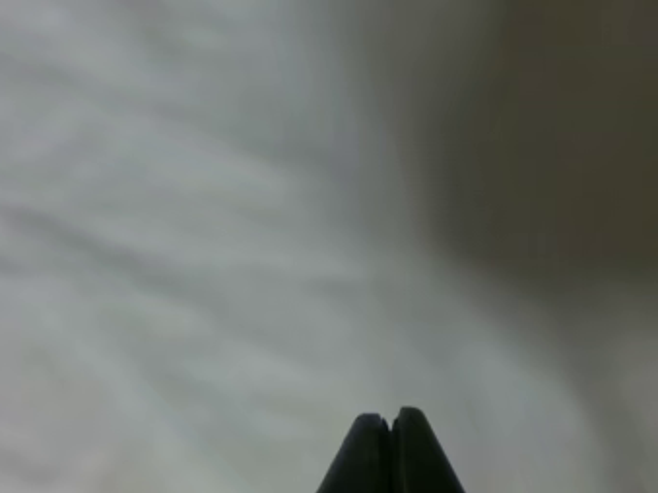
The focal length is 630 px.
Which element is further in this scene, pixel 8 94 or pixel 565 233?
pixel 8 94

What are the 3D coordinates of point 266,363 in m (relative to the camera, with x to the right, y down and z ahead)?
(-0.014, 0.027, 0.147)

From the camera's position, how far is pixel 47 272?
154 mm

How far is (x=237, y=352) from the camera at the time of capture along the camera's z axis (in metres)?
0.15

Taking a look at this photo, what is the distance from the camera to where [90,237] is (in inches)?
5.93

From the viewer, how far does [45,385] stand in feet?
0.52

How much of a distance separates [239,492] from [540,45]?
0.400 ft

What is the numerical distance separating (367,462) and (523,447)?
0.245ft

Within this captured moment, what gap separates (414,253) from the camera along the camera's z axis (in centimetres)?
13.5

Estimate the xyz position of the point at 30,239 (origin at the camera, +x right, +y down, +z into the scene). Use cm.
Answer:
(-6.9, -0.2, 15.4)

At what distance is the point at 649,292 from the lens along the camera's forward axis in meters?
0.13

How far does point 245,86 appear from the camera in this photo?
13.7cm

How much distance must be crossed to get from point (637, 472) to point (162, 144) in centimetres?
12.7

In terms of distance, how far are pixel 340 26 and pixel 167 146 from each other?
4.6 cm

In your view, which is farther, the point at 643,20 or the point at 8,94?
the point at 8,94

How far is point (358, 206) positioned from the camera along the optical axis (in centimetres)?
13.6

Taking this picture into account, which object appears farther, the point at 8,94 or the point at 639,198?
the point at 8,94

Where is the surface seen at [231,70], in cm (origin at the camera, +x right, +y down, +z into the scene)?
(-2.1, -3.8, 13.7)

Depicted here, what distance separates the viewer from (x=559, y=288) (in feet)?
0.43

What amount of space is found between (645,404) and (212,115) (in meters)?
0.11

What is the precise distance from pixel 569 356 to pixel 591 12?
71mm
